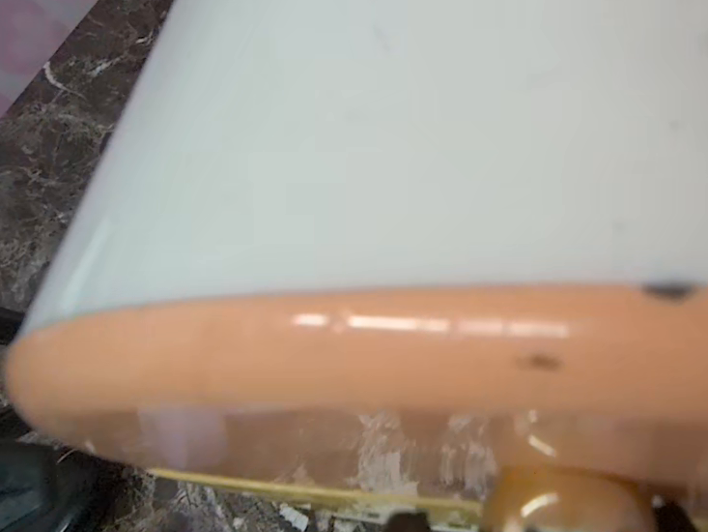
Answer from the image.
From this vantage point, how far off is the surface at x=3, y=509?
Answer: 0.181 m
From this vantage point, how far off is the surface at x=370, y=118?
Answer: 0.064 m
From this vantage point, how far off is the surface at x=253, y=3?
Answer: 0.081 m
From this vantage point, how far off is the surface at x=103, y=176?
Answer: 0.092 m
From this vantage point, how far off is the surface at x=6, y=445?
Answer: 0.179 m
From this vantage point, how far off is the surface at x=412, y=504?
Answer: 0.097 m
